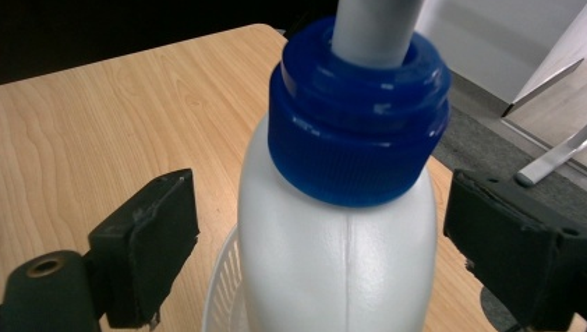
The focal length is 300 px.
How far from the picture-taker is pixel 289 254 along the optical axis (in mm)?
54

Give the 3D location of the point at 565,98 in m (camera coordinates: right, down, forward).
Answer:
(1.323, -0.329, 1.463)

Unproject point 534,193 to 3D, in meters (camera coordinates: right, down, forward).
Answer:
(0.874, 0.099, 1.089)

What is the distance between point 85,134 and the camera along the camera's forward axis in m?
0.355

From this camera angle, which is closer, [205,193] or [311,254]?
[311,254]

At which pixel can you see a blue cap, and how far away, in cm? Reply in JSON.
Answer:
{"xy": [357, 134], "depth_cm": 4.5}

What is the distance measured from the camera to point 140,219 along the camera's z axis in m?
0.066

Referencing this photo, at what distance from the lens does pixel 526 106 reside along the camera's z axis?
4.638 feet

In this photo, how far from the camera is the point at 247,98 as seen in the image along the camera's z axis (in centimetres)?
41.3

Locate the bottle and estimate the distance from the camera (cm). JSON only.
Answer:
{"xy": [333, 271], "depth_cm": 5.2}

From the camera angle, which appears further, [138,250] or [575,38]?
[575,38]

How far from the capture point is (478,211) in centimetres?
7.8

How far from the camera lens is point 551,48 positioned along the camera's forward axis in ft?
3.728

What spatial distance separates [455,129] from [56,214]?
1.377 meters

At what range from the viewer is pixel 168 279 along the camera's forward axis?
77 mm

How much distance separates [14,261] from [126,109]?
203 millimetres

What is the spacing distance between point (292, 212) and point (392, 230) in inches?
0.74

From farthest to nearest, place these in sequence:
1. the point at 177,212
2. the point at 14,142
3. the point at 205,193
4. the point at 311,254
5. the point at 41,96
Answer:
the point at 41,96
the point at 14,142
the point at 205,193
the point at 177,212
the point at 311,254

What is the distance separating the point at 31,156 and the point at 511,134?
1.553 meters
